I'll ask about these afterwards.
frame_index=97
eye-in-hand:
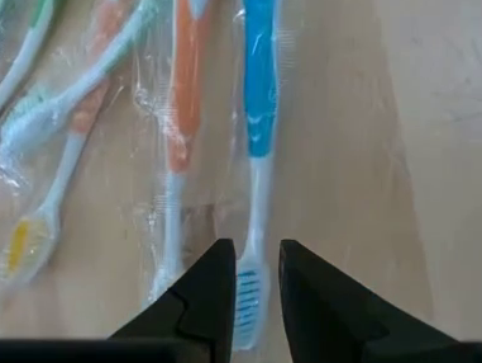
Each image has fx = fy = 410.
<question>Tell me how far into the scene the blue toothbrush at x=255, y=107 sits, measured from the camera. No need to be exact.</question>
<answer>13 cm.</answer>
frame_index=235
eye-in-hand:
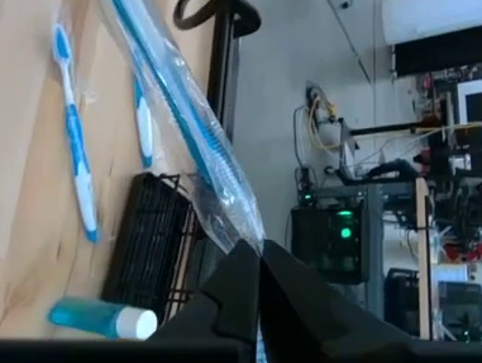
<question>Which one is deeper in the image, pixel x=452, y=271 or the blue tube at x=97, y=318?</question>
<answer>Pixel x=452, y=271.</answer>
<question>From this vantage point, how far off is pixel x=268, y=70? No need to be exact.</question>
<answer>275 cm.</answer>
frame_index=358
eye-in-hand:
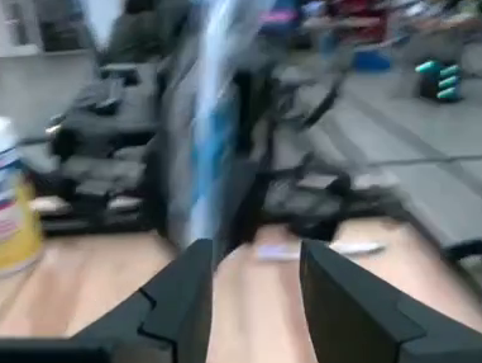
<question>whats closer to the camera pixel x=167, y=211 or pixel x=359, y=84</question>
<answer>Pixel x=167, y=211.</answer>
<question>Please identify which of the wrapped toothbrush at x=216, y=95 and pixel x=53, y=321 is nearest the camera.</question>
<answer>The wrapped toothbrush at x=216, y=95.</answer>
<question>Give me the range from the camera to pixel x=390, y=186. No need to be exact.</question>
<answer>77 cm.</answer>
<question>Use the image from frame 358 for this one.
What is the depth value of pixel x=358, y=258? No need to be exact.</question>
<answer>60 cm.</answer>
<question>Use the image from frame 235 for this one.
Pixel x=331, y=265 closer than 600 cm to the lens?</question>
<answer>Yep.</answer>
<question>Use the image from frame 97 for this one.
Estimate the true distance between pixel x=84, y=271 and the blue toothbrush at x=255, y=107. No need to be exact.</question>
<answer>9 cm.</answer>
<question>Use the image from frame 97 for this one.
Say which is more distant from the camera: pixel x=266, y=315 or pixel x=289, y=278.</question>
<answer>Pixel x=266, y=315.</answer>
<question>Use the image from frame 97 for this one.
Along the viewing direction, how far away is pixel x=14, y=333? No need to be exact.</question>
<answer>17 cm.</answer>
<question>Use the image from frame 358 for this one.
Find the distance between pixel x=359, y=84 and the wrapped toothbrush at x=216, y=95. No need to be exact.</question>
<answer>566 cm.</answer>
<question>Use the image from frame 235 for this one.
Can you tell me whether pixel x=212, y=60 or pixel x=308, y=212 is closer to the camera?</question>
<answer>Pixel x=212, y=60.</answer>
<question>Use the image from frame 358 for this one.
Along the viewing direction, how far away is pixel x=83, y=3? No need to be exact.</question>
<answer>485 cm.</answer>
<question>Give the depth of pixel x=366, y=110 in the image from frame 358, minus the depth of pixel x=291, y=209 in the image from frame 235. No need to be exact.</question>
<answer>146 cm.</answer>
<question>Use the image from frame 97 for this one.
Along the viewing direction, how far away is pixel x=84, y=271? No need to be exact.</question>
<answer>16 cm.</answer>
